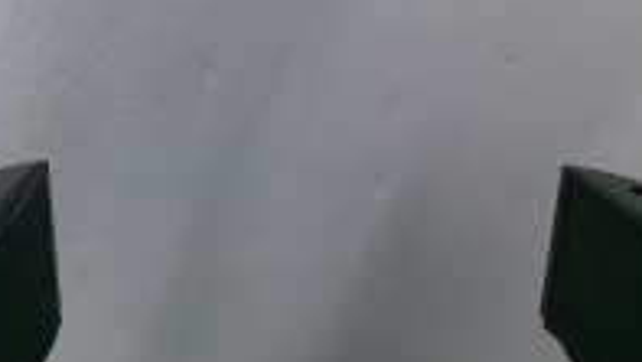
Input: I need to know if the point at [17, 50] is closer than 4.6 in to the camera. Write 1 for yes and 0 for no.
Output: 0
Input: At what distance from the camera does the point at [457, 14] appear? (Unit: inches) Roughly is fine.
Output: Estimated at 6 in.
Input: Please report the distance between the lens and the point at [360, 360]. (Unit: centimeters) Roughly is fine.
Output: About 16 cm.
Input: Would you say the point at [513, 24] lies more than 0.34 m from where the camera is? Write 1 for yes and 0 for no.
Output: 0
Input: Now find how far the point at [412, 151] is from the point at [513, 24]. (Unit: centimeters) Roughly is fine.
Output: Around 3 cm.
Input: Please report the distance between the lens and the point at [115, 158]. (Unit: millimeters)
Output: Its depth is about 157 mm.
